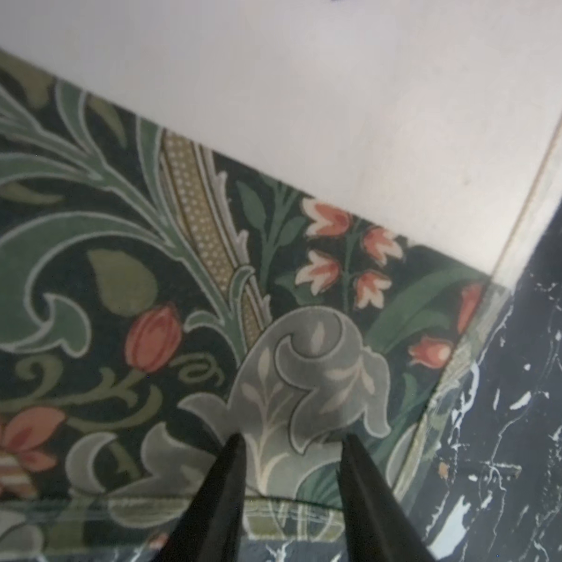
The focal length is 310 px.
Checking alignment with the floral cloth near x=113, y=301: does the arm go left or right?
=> left
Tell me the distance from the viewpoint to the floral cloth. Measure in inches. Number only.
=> 2.9
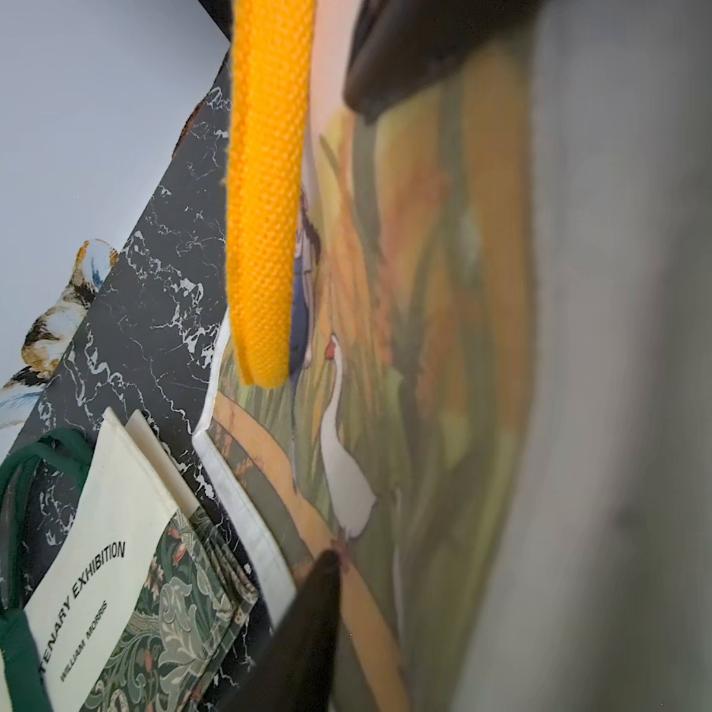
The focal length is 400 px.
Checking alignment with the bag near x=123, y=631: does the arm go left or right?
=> left
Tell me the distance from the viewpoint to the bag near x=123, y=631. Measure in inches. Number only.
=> 13.4
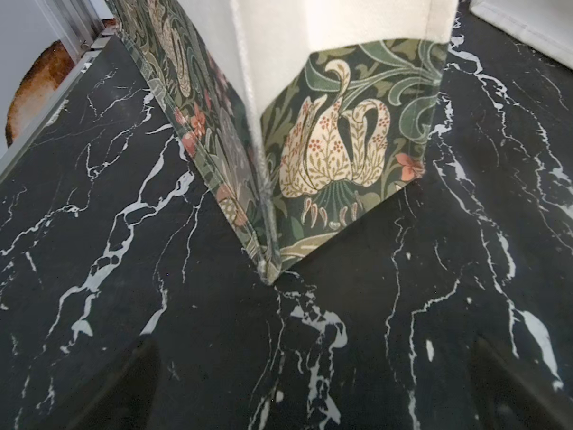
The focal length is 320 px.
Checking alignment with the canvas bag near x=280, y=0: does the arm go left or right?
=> left
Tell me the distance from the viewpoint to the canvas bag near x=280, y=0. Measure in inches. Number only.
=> 3.8
